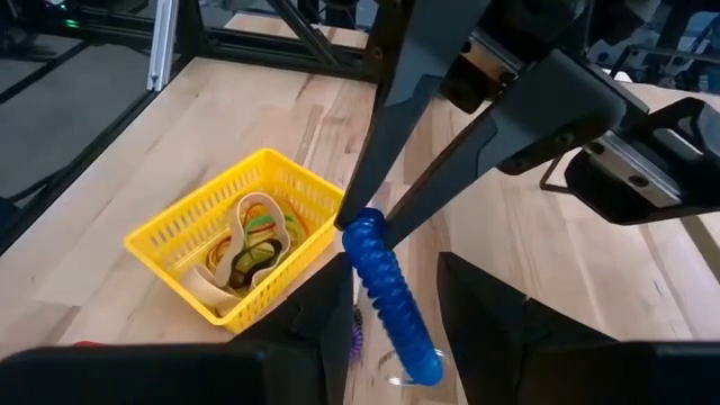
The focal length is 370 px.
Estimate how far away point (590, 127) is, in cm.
11.0
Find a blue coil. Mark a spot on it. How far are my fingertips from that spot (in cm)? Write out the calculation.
Where the fingertips would meet: at (402, 265), depth: about 10.9 cm
Blue coil: at (374, 259), depth: about 9.6 cm
Ahead = object depth - fingertip depth = 9.6 - 10.9 = -1.3 cm
Right of the fingertips: about -0.9 cm
Down from the fingertips: about -0.4 cm
Straight-line distance = sqrt(ahead^2 + right^2 + down^2) = sqrt((-1.3)^2 + (-0.9)^2 + (-0.4)^2) = 1.6 cm
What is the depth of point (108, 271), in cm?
31.8
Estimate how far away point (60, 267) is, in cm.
31.6
